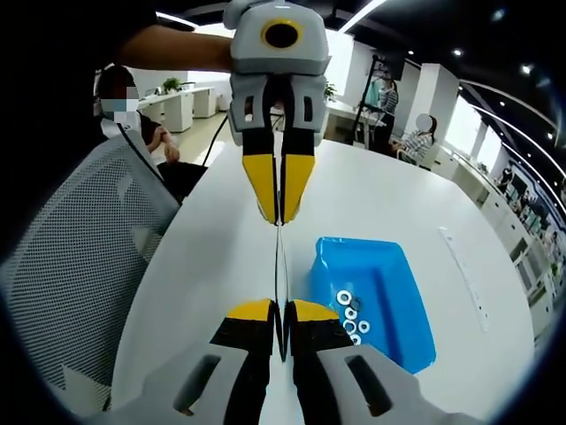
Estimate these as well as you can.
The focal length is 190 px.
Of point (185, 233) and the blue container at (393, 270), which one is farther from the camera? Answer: It's point (185, 233).
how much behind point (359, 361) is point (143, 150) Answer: Depth difference is 16.5 centimetres.
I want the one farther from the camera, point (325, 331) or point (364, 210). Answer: Point (364, 210) is further.
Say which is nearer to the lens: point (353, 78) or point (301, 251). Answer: I'd say point (301, 251).
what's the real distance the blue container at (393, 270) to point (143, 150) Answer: It's about 40.1 centimetres.
